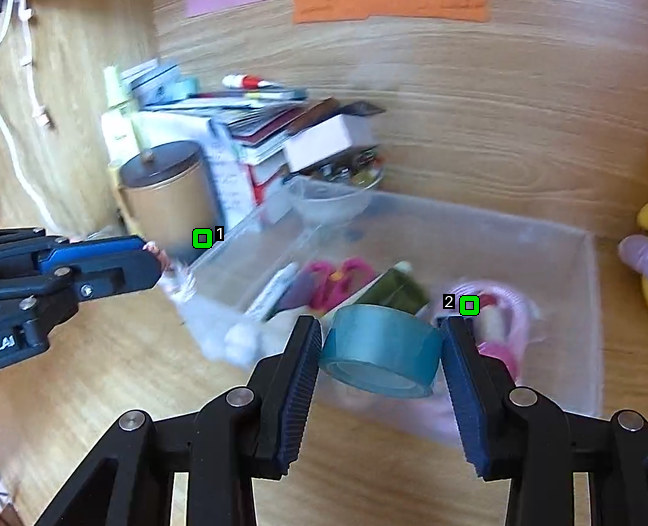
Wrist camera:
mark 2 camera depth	0.238 meters
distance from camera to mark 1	0.358 meters
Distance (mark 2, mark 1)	0.258 meters
